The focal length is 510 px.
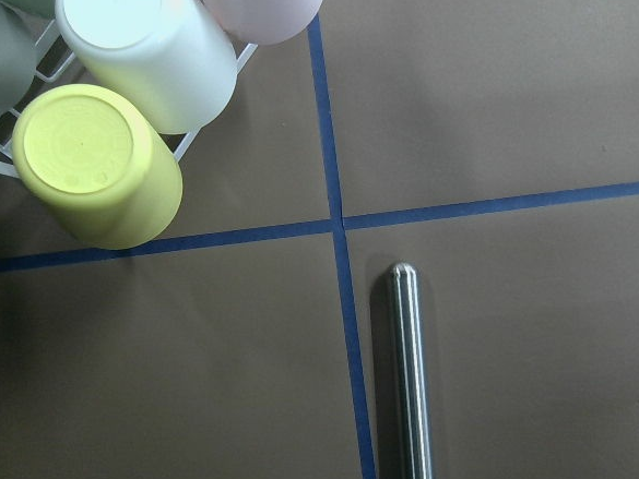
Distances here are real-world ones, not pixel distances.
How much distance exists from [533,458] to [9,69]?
0.430 m

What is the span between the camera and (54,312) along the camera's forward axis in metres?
0.374

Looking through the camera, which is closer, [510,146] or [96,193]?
[96,193]

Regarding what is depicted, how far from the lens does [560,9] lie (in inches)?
15.04

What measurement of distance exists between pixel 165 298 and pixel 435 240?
203mm

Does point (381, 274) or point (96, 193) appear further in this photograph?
point (381, 274)

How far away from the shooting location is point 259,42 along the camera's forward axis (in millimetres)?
304

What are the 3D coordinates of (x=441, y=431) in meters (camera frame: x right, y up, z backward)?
(0.090, -0.141, -0.370)

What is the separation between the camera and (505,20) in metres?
0.382

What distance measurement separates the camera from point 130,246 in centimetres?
28.5

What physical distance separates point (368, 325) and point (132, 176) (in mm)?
211

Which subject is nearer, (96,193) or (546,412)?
(96,193)

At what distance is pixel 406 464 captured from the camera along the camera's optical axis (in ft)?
1.170

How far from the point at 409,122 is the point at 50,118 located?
9.66 inches

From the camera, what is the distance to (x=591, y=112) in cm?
37.9

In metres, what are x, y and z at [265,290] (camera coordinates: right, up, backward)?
(-0.039, -0.038, -0.374)

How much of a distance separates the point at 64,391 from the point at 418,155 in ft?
1.023

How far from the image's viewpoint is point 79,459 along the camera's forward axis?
1.211 ft

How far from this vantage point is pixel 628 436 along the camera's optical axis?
0.369 metres

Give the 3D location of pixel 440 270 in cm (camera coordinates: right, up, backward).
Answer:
(9.0, -2.3, -37.5)

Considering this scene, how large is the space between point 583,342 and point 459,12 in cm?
26.4
